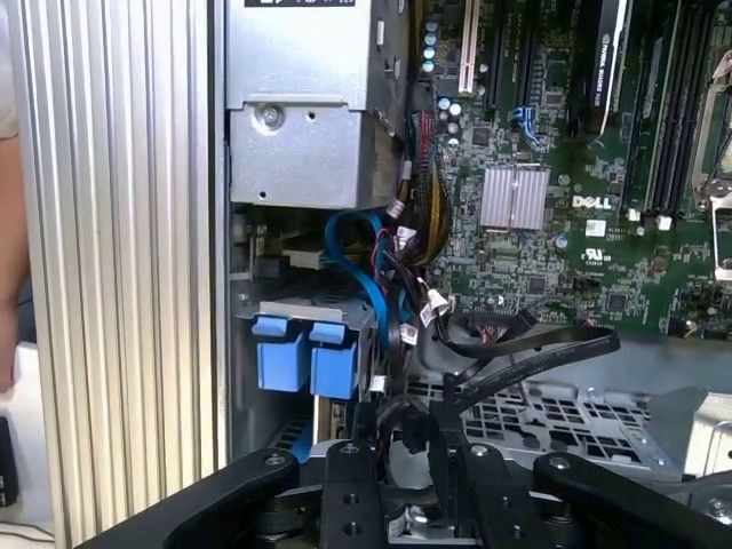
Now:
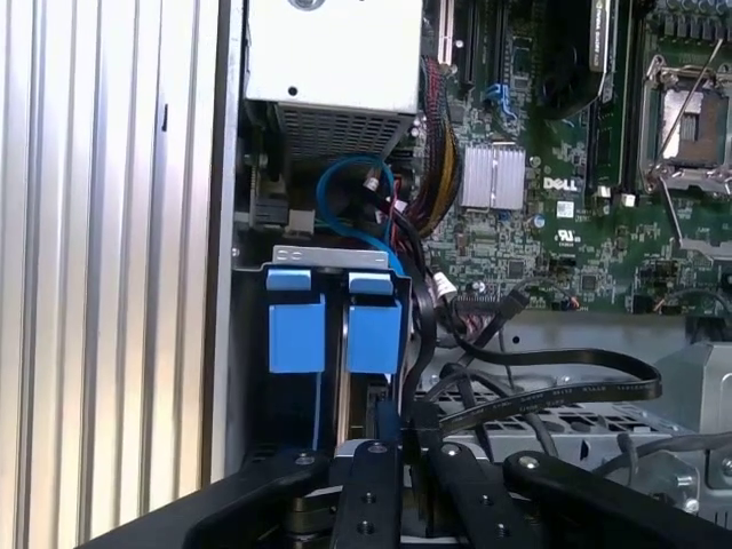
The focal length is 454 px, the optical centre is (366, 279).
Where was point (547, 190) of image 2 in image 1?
[576, 208]
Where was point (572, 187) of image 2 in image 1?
[605, 205]
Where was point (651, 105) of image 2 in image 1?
[714, 112]
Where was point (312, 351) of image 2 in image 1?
[289, 377]
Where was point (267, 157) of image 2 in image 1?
[265, 225]
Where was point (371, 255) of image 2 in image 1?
[330, 312]
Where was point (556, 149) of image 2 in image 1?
[589, 166]
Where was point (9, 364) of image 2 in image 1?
[143, 332]
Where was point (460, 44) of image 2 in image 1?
[484, 68]
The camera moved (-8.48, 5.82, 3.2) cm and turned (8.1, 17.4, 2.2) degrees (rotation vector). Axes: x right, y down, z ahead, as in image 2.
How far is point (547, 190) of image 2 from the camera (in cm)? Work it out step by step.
In image 1: (576, 208)
Lens distortion: small
Corrected for the turn = (576, 208) rotated by (-8.1, -17.4, -2.2) degrees = (422, 272)
Parallax in x = 422 - 547 = -125 px
Pixels from centre = 422 - 366 = 56 px
Depth = (focal length * move right - pixels from centre * move ahead) / parallax = (454 * (-8.48) - 56 * 3.2) / (-125) = (-3849.92 - 179.2) / (-125) = -4029.12 / (-125) = 32.2 cm
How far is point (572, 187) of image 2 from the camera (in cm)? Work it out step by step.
In image 1: (605, 205)
Lens distortion: small
Corrected for the turn = (605, 205) rotated by (-8.1, -17.4, -2.2) degrees = (446, 269)
Parallax in x = 446 - 572 = -126 px
Pixels from centre = 446 - 366 = 80 px
Depth = (focal length * move right - pixels from centre * move ahead) / parallax = (454 * (-8.48) - 80 * 3.2) / (-126) = (-3849.92 - 256) / (-126) = -4105.92 / (-126) = 32.6 cm
